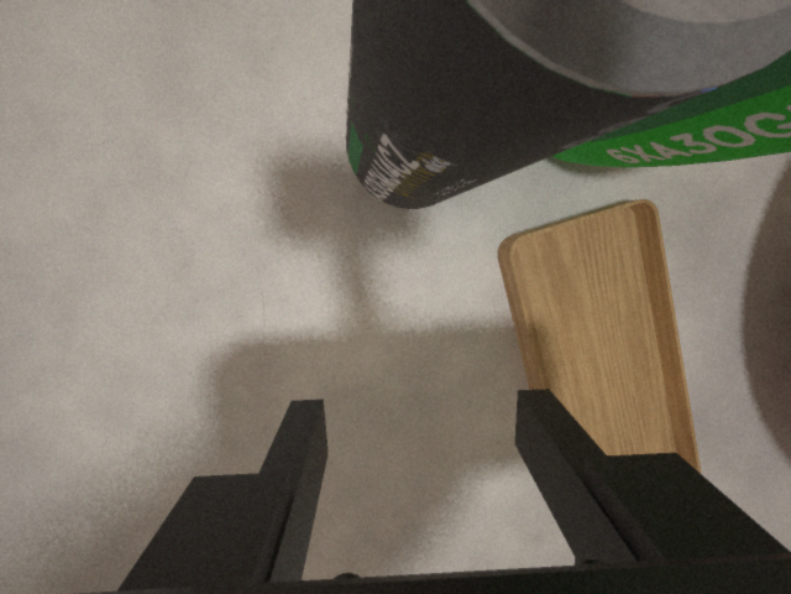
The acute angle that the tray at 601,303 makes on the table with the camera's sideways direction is 74 degrees.
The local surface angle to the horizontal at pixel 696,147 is 86 degrees.
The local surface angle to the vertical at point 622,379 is 90 degrees.
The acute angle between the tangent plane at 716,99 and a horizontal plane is 88 degrees.
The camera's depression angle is 79 degrees.
